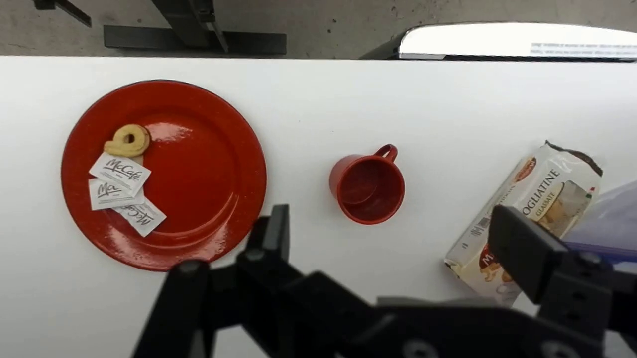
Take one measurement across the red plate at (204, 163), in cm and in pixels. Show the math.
Actual size ≈ 26.2 cm
Edge pixels: (63, 196), (262, 152)
Size in the image = √((262 - 63)² + (196 - 152)²) = 204 px
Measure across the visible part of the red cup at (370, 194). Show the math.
Actual size ≈ 9.5 cm
Edge pixels: (359, 155), (378, 223)
Size in the image = √((378 - 359)² + (223 - 155)²) = 71 px
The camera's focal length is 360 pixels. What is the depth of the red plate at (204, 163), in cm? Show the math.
Distance from the camera = focal length × actual size / size in the image = 360 × 26.2 / 204 = 46.2 cm
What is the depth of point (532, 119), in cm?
58.9
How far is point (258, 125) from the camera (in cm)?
51.6
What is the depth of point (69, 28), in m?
1.273
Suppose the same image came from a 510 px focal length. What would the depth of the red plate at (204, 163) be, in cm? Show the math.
Distance from the camera = focal length × actual size / size in the image = 510 × 26.2 / 204 = 65.5 cm
